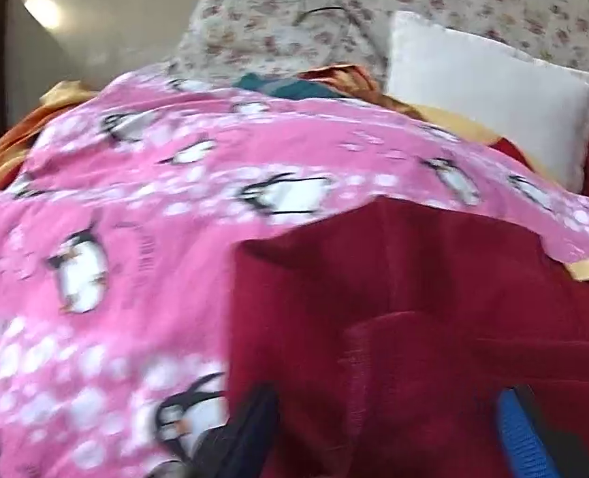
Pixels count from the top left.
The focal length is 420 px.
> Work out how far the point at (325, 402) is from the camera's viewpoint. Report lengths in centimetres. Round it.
13 centimetres
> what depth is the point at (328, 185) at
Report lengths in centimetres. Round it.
23 centimetres
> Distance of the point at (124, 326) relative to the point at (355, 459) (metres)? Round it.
0.12 metres
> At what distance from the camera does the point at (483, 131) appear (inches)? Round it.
22 inches
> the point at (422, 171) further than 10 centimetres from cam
yes
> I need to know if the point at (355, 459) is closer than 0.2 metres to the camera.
yes
